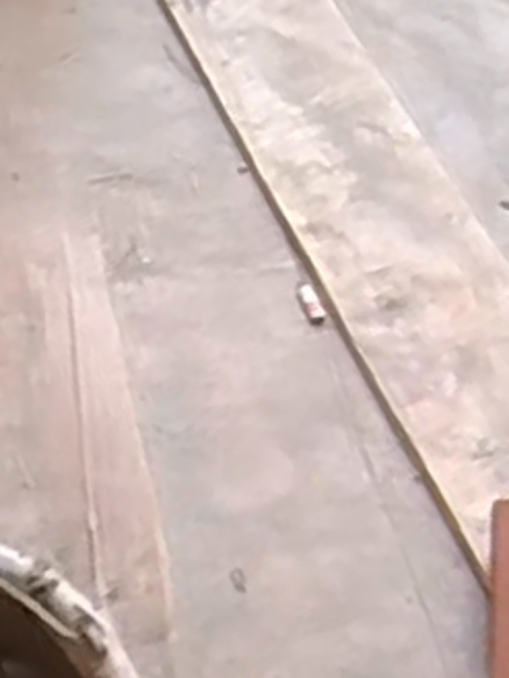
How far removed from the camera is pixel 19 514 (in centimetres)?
84.9

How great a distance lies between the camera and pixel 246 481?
0.88 metres

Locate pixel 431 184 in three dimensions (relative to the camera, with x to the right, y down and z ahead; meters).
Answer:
(0.147, -0.128, 1.011)

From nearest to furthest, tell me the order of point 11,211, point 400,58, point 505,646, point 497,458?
point 505,646 → point 497,458 → point 11,211 → point 400,58

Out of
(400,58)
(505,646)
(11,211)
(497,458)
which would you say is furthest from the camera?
(400,58)

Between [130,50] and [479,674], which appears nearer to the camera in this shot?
[479,674]

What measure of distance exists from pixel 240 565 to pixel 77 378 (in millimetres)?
176

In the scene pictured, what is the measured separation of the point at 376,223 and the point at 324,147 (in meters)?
0.09

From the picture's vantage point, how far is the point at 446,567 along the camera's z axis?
2.751 feet

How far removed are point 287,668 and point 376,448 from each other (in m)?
0.16

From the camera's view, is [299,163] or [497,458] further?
[299,163]

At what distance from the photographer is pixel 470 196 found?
1011 millimetres

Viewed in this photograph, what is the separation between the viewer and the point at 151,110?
1051 mm

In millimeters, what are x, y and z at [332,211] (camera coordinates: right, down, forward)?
(63, -103, 990)

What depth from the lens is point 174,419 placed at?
89.3 centimetres

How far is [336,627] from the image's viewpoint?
2.690ft

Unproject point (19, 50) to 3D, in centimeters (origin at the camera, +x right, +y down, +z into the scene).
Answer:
(-21.1, -25.7, 107.7)

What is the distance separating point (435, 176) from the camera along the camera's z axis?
3.336ft

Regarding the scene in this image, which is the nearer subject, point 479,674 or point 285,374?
point 479,674

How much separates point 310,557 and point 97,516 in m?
0.14

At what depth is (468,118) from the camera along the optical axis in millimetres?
1063

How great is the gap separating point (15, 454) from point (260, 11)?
0.48 meters

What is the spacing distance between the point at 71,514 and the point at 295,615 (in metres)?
0.16
